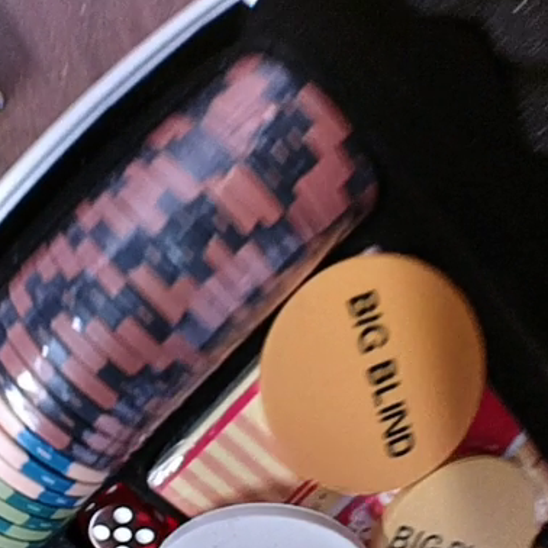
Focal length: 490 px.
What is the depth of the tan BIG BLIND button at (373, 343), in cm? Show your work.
Physical size ≈ 4.7 cm
Endpoints: (373, 255), (373, 492)
Size in pixels = 492 − 255 = 237 px
Depth = focal length × physical size / size in pixels = 490 × 4.7 / 237 = 9.7 cm
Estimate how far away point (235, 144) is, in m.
0.070
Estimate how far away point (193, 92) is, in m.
0.079
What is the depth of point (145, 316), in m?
0.071
